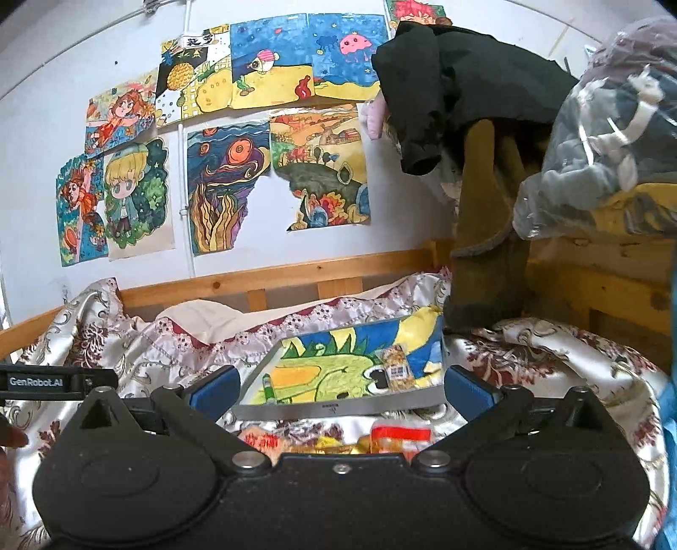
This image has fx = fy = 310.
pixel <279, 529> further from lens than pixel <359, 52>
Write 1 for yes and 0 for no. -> 0
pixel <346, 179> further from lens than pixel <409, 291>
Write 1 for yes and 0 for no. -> 1
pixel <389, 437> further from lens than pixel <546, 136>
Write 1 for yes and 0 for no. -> 0
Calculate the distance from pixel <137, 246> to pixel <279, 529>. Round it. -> About 102 cm apart.
